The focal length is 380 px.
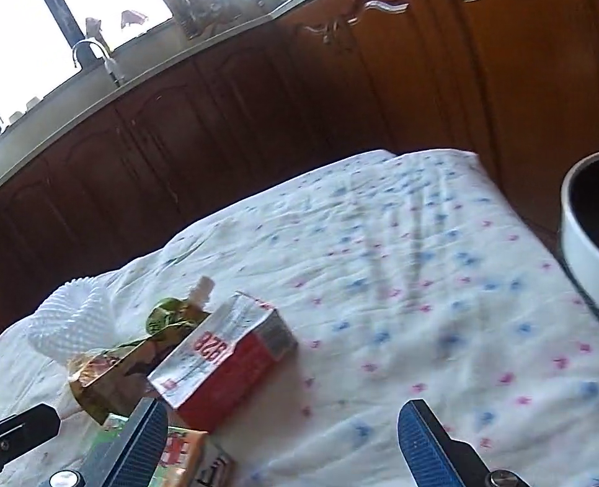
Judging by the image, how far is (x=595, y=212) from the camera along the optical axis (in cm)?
22.1

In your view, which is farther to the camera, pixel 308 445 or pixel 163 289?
pixel 163 289

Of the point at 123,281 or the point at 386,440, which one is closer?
the point at 386,440

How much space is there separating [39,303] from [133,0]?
159.6cm

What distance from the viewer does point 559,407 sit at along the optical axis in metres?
0.126

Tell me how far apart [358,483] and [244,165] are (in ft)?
4.939

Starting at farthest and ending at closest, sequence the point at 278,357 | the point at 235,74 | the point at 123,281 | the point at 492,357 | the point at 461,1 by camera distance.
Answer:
the point at 235,74 > the point at 461,1 > the point at 123,281 > the point at 278,357 > the point at 492,357

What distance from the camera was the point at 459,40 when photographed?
2.107 feet

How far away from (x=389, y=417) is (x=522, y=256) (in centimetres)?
12.8

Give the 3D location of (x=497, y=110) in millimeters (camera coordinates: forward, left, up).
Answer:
(665, -396, 281)

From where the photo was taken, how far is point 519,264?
201 millimetres

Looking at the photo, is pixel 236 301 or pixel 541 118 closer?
pixel 236 301

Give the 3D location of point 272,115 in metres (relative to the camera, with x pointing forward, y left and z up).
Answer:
(1.521, 0.105, 0.534)

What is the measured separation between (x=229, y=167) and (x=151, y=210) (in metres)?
0.365

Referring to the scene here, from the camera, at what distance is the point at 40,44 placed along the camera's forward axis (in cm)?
158.2

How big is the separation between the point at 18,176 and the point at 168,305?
143.5 centimetres

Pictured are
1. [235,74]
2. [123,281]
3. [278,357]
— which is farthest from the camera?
[235,74]

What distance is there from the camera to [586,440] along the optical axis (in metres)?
0.107

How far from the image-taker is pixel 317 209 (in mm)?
365

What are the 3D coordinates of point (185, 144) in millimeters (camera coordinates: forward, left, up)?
(1449, 448, 407)

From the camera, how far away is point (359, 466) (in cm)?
14.7

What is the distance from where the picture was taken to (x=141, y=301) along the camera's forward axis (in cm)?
36.7

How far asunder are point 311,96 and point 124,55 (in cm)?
98.2
